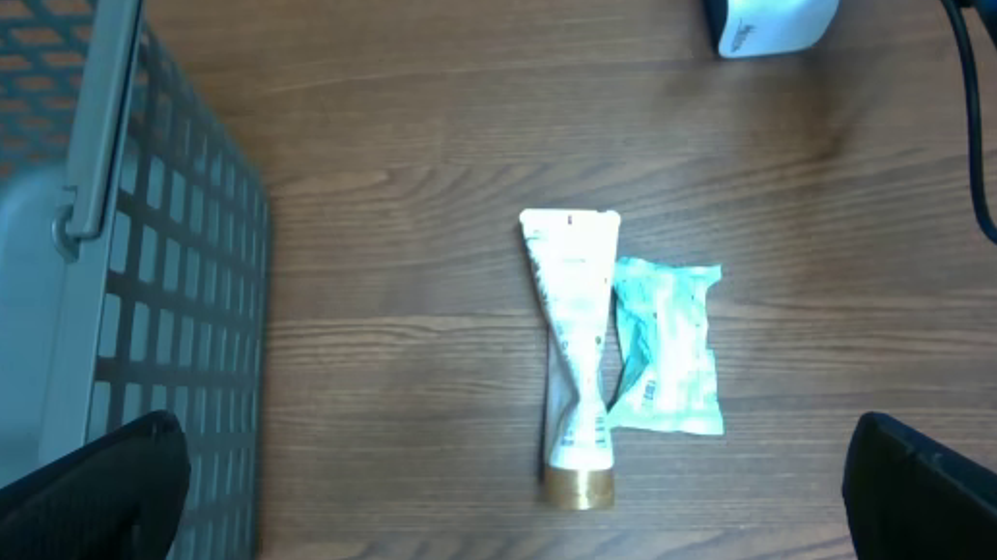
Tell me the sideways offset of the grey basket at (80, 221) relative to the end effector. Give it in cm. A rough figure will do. 15 cm to the left
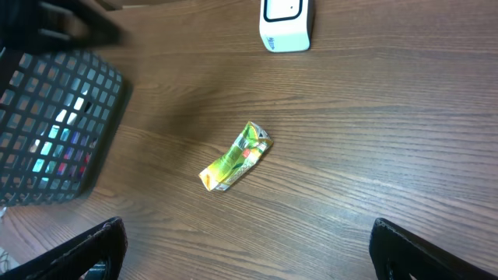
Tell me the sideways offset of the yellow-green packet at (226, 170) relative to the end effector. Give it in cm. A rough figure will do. 4 cm to the left
